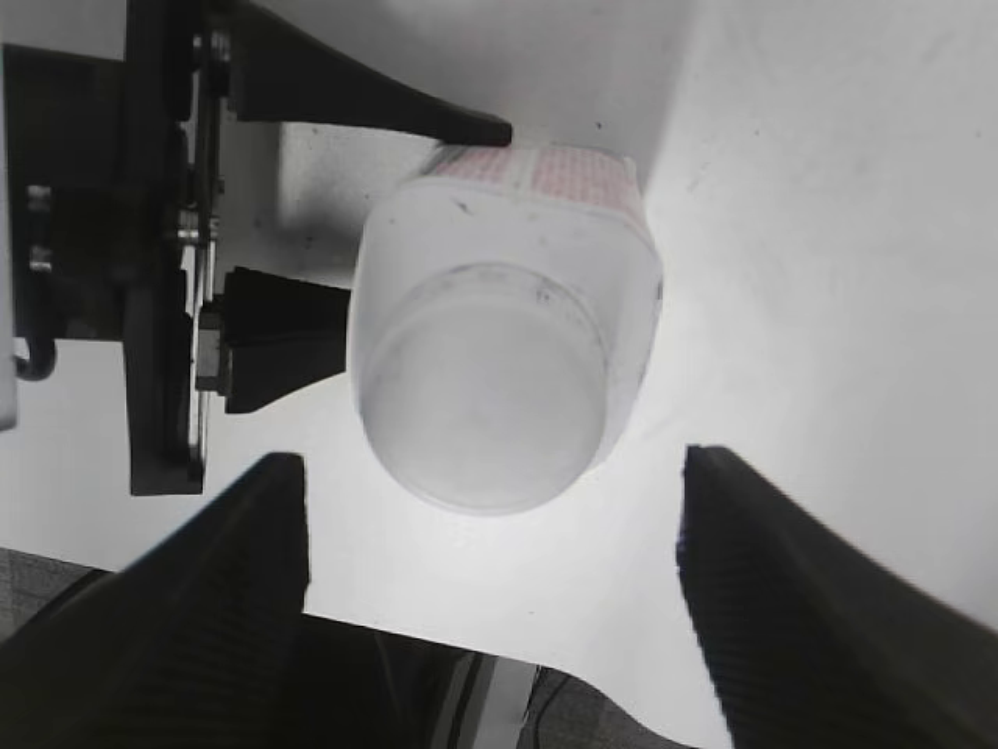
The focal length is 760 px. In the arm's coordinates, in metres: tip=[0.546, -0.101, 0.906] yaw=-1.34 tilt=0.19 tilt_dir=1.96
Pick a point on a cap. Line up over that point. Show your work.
Cap: pixel (479, 389)
Where the gripper would land: (497, 499)
Gap right in the image ≈ -0.003 m
Gap up in the image ≈ 0.019 m
Image right, in the arm's axes = (cos(yaw), sin(yaw)) = (cos(-1.34), sin(-1.34)) = (0.229, -0.973)
Image up, in the arm's axes = (-sin(yaw), cos(yaw)) = (0.973, 0.229)
Move = gap right * image right + gap up * image up = -0.003 * (0.229, -0.973) + 0.019 * (0.973, 0.229) = (0.018, 0.007) m
New position = tip + move = (0.546, -0.101) + (0.018, 0.007) = (0.564, -0.094) m
Length of the move = sqrt(0.018^2 + 0.007^2) = 0.019 m
Lined up already (within 0.02 m)? 0.019 < 0.02, so yes
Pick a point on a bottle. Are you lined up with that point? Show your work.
Bottle: pixel (626, 281)
Where the gripper would land: (497, 499)
Gap right in the image ≈ 0.018 m
Gap up in the image ≈ 0.028 m
Image right, in the arm's axes = (cos(yaw), sin(yaw)) = (cos(-1.34), sin(-1.34)) = (0.229, -0.973)
Image up, in the arm's axes = (-sin(yaw), cos(yaw)) = (0.973, 0.229)
Move = gap right * image right + gap up * image up = 0.018 * (0.229, -0.973) + 0.028 * (0.973, 0.229) = (0.031, -0.011) m
New position = tip + move = (0.546, -0.101) + (0.031, -0.011) = (0.577, -0.112) m
Length of the move = sqrt(0.031^2 + (-0.011)^2) = 0.033 m
Lined up (within 0.02 m)? 0.033 >= 0.02, so no
